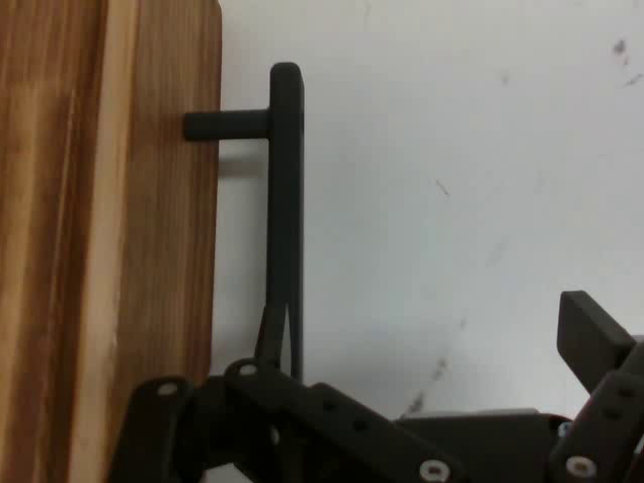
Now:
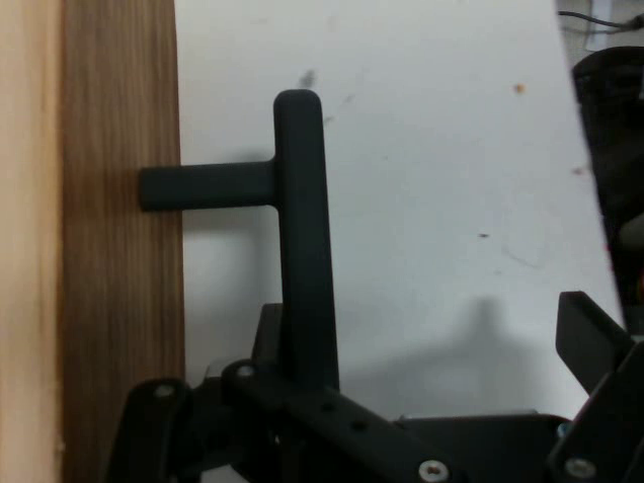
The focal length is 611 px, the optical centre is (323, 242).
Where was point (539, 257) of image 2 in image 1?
out of view
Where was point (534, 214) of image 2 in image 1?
out of view
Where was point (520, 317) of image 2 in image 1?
out of view
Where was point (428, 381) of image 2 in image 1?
out of view
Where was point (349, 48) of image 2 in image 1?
out of view
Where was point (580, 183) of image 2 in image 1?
out of view
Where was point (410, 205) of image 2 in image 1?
out of view
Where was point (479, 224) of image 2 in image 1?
out of view
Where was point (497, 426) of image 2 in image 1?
on the gripper
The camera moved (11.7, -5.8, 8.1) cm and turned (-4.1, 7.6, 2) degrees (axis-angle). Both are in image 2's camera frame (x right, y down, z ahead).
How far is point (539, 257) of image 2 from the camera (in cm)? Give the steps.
Match in image 1: out of view, so can't triangulate
Depth ≈ 23.9 cm
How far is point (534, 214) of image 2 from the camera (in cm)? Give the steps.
Match in image 1: out of view, so can't triangulate
Depth ≈ 24.2 cm
